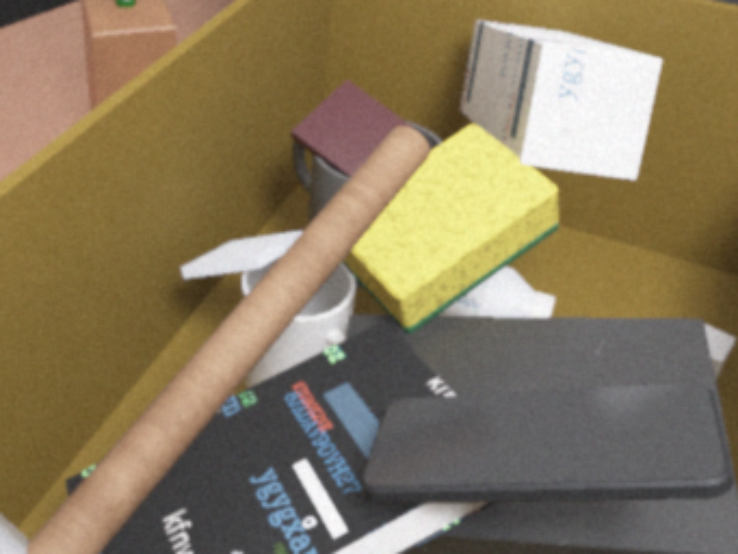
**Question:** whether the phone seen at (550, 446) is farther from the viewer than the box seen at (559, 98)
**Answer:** no

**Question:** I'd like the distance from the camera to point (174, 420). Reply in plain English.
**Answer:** The camera's distance to point (174, 420) comes out to 0.41 metres.

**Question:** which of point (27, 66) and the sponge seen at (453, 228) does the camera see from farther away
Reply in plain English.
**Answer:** Of the pair point (27, 66) and the sponge seen at (453, 228), the one farther out is point (27, 66).

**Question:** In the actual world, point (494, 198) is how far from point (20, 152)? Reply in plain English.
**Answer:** The 3D distance between point (494, 198) and point (20, 152) comes to 0.50 metres.

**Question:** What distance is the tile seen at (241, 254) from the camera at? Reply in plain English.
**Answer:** The camera's distance to the tile seen at (241, 254) comes out to 0.58 metres.

